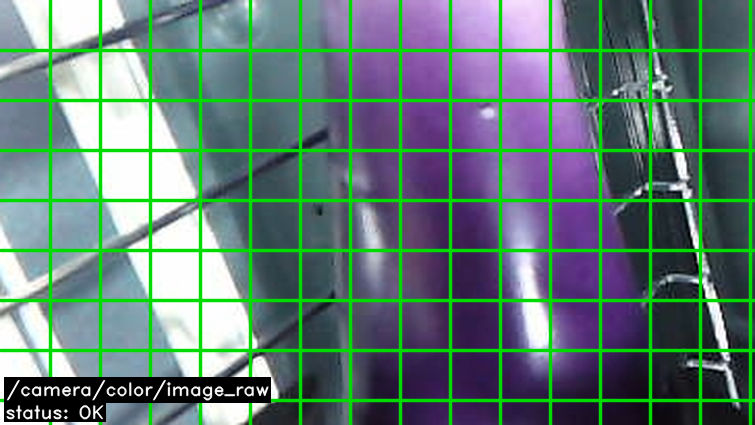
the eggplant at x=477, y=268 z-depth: 11 centimetres
